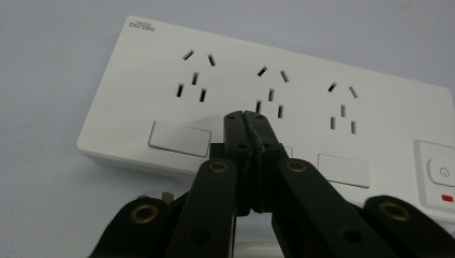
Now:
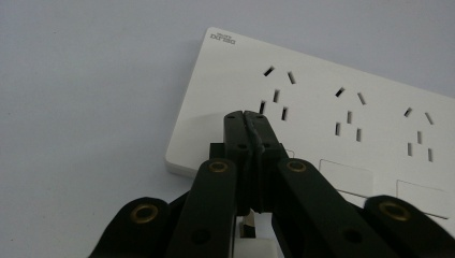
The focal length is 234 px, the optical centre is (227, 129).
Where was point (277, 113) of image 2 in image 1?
[195, 95]
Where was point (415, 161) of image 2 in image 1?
[338, 134]
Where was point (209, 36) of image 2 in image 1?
[128, 24]
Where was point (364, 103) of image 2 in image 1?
[287, 81]
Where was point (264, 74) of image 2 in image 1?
[183, 58]
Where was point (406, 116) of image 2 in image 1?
[330, 91]
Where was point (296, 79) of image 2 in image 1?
[217, 61]
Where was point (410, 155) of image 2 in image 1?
[333, 128]
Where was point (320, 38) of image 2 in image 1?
[255, 23]
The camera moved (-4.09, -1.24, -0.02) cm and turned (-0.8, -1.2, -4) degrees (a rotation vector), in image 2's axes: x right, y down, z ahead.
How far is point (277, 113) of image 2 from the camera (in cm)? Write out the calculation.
Same point in image 1: (195, 95)
Lens distortion: small
Corrected for the turn = (195, 95) rotated by (0.8, 1.2, 4) degrees = (202, 90)
Shift in x = 202 - 277 = -75 px
Pixels from centre = 202 - 227 = -25 px
Depth = (focal length · move right - pixels from centre · move ahead) / shift = (234 · (-4.09) - (-25) · (-0.02)) / (-75) = (-957.06 - 0.5) / (-75) = -957.56 / (-75) = 12.8 cm
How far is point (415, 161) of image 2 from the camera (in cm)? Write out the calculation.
Same point in image 1: (338, 134)
Lens distortion: small
Corrected for the turn = (338, 134) rotated by (0.8, 1.2, 4) degrees = (343, 139)
Shift in x = 343 - 415 = -72 px
Pixels from centre = 343 - 227 = 116 px
Depth = (focal length · move right - pixels from centre · move ahead) / shift = (234 · (-4.09) - 116 · (-0.02)) / (-72) = (-957.06 - (-2.32)) / (-72) = -954.74 / (-72) = 13.3 cm
